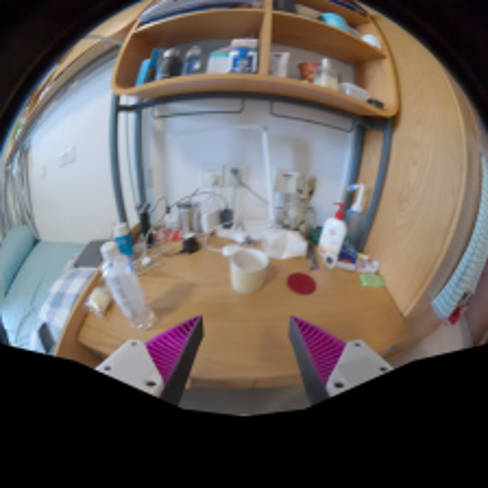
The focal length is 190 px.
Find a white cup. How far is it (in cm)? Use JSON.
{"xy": [247, 277], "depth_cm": 43.1}
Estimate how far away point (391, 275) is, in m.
0.456
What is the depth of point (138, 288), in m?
0.307
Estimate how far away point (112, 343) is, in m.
0.296
